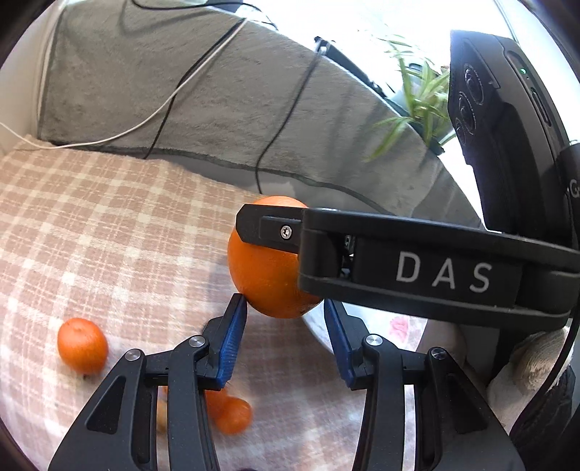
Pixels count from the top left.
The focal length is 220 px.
Range to point [219, 296]? Roughly is fine. Don't use digits.
=> eighteen centimetres
What's the depth to point [386, 118]? Roughly is fine. Don't use digits.
=> twenty-five centimetres
distance point [247, 212] and point [294, 414]
Roughly is fine. Don't use digits.
=> sixteen centimetres
What distance separates point [294, 414] from the camera? Roughly is fine. Don't use digits.
=> fourteen centimetres
is point [278, 329] further away than 40 centimetres from cam
Write 1 for yes and 0 for no.
=> 0
